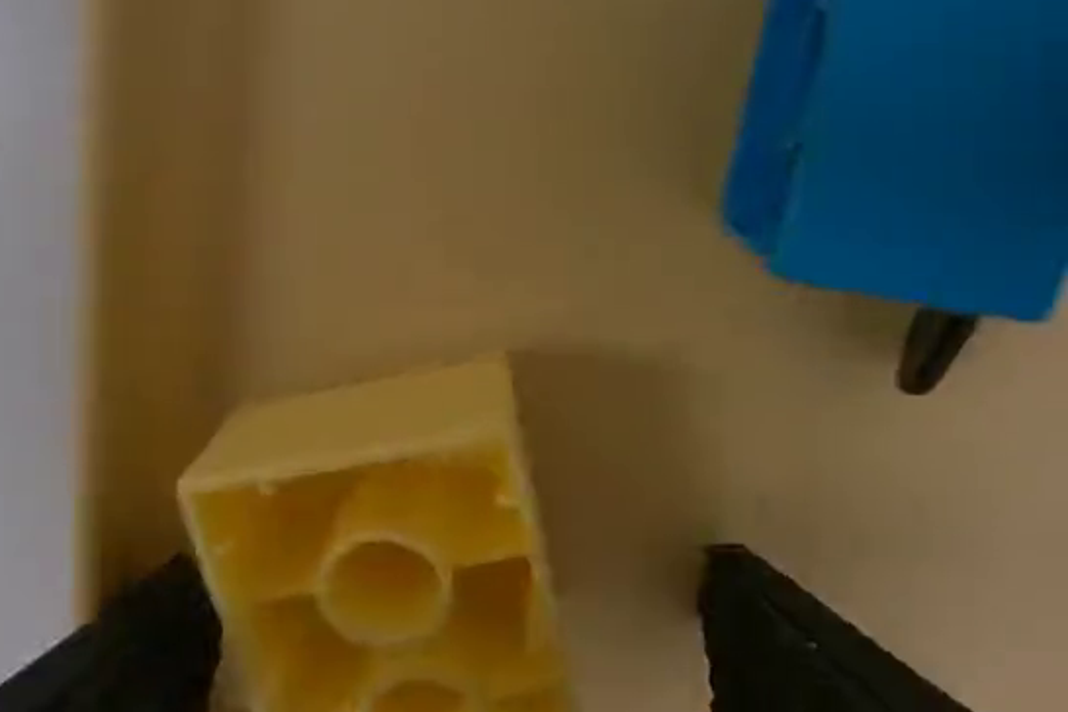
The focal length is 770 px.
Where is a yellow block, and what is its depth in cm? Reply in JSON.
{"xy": [386, 589], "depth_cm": 7.8}
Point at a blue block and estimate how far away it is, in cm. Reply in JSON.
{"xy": [932, 73], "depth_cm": 5.5}
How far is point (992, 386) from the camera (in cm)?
9.6
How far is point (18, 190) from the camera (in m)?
0.093
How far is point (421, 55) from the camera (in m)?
0.086
